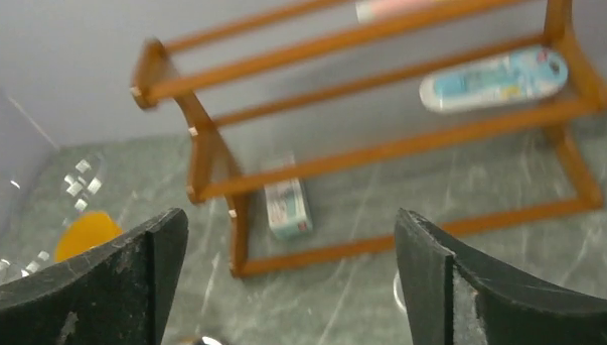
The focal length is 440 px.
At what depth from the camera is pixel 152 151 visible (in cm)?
89.3

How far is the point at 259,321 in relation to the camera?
1.965 feet

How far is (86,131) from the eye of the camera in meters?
0.969

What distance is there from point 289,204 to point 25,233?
1.878 ft

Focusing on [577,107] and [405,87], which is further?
[405,87]

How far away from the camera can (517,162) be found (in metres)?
0.625

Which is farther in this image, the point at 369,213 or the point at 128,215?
the point at 128,215

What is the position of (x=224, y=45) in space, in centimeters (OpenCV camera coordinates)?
(-9.5, -15.3, 52.7)

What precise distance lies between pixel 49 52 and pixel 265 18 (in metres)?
0.519

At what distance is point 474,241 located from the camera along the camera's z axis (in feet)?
1.882

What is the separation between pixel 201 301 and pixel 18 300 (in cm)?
60.7

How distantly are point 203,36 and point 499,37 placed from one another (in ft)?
1.259

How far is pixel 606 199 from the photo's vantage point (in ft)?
1.817

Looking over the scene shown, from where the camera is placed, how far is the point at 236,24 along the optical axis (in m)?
0.517

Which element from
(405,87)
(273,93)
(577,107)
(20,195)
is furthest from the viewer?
(20,195)

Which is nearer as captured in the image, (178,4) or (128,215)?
(178,4)

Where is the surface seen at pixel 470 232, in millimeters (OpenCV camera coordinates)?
(219, 78, 571)

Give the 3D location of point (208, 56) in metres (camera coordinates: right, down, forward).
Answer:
(-0.115, -0.140, 0.529)

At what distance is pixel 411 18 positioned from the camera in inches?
16.59

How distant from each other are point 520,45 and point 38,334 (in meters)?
0.598

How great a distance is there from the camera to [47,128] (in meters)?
0.986

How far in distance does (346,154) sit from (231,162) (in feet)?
0.593

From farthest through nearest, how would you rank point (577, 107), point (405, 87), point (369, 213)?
point (369, 213)
point (405, 87)
point (577, 107)
